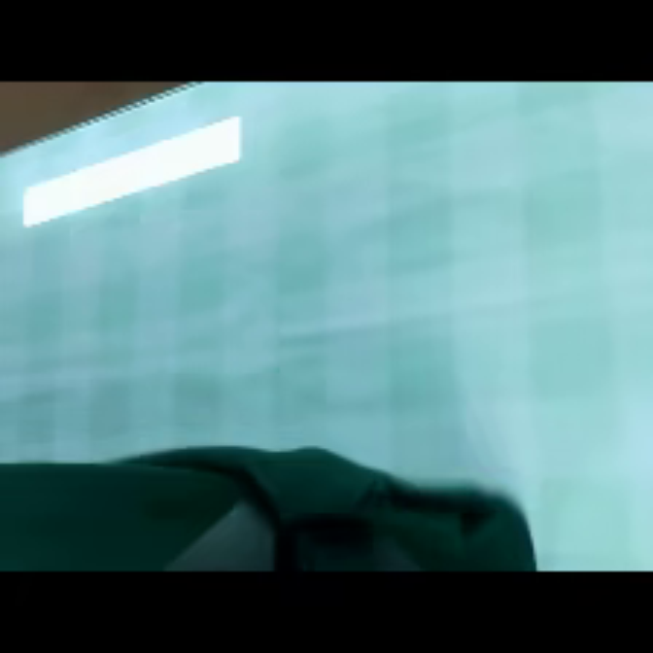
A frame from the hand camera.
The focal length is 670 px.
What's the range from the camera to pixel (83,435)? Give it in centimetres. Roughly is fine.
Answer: 50 cm
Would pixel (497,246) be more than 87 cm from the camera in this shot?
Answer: no
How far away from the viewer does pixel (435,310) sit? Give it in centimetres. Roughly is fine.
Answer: 39 cm
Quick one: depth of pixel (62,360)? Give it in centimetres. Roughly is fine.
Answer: 53 cm
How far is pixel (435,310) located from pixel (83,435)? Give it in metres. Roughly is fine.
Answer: 0.28 m
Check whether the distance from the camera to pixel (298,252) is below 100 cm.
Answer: yes
